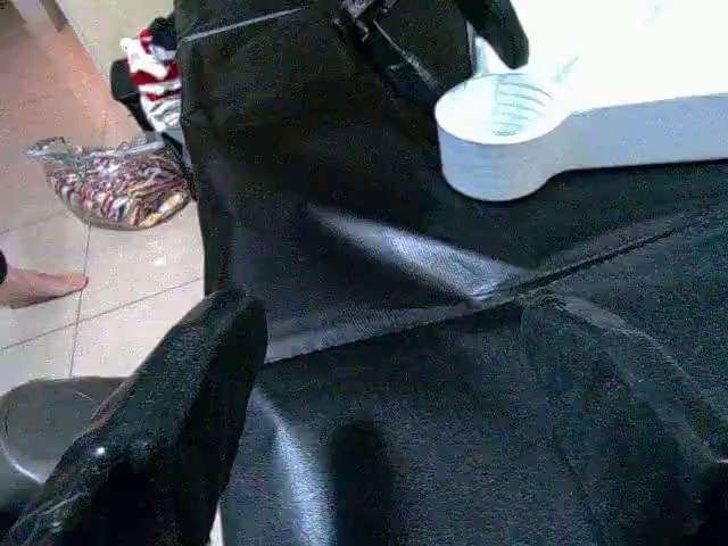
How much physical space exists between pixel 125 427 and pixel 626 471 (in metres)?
0.072

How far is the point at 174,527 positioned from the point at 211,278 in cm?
16.0

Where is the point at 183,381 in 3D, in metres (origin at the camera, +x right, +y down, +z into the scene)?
(-0.027, 0.016, 0.068)

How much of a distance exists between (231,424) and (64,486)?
0.103 feet

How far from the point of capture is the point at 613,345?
2.83 inches

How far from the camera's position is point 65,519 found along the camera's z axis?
0.049 metres

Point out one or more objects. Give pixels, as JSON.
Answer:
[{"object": "patterned bag", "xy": [115, 183]}]

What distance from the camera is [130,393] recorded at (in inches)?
2.62

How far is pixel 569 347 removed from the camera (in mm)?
81

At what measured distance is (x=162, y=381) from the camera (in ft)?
0.222

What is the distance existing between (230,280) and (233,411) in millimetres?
131

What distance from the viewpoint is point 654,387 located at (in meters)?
0.064

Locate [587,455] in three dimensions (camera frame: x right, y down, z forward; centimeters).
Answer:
(3.9, 3.1, 7.7)

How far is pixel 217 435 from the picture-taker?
7.6 centimetres

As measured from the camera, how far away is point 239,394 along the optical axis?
0.086 meters
